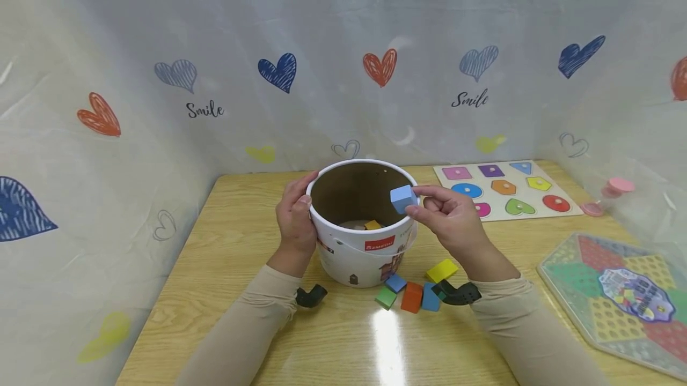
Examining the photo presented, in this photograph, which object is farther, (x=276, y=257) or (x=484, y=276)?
(x=276, y=257)

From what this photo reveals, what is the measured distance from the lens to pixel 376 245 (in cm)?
36.9

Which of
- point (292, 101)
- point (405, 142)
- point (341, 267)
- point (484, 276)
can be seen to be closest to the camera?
point (484, 276)

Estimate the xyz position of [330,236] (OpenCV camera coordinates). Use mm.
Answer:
(-25, 72, 373)

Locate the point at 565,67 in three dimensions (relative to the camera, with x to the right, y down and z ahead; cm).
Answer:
(45.2, -28.8, 52.6)

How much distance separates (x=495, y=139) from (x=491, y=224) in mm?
258

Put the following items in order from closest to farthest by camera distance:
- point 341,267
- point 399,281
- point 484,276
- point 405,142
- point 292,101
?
point 484,276 < point 341,267 < point 399,281 < point 292,101 < point 405,142

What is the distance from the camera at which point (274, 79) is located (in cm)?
52.9

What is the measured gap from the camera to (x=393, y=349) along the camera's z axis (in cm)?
42.0

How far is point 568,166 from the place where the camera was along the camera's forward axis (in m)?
0.685

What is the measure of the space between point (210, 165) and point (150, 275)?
327 millimetres

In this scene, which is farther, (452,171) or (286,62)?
(452,171)

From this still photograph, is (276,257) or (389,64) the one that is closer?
(276,257)

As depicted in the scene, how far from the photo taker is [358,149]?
2.301 ft

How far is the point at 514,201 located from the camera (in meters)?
0.625

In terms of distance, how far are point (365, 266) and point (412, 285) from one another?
12.3 cm

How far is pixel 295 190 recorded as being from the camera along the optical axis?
41.0 cm

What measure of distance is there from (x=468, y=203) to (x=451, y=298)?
152mm

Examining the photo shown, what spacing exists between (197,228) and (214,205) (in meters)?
0.078

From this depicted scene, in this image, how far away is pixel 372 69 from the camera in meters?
0.521

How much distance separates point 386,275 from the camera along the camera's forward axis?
0.474 meters

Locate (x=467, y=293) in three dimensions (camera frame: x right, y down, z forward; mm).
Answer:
(170, 158, 359)

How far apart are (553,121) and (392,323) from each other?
2.153 feet
